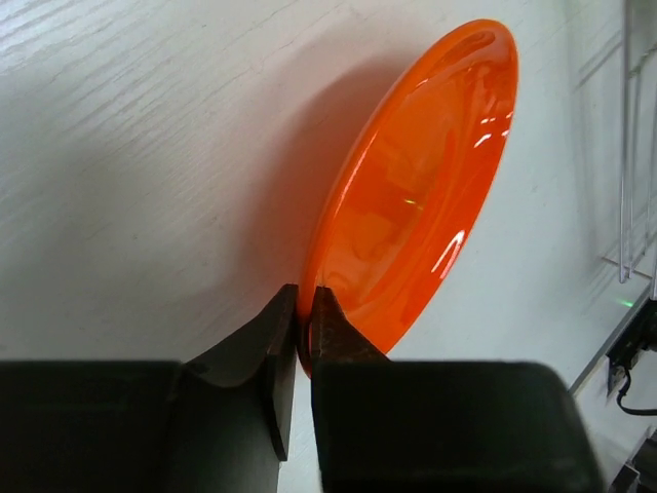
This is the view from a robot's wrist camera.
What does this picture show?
A dark gripper holds a shiny orange plate by its rim above a pale surface, with part of a wire rack and a black cable at the right.
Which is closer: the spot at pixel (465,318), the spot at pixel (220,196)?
spot at pixel (220,196)
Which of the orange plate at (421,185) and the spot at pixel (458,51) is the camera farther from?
orange plate at (421,185)
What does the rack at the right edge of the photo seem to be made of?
It seems to be made of metal wire.
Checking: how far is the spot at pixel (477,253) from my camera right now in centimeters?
25.4
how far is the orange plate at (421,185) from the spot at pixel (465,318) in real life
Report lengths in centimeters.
12.2
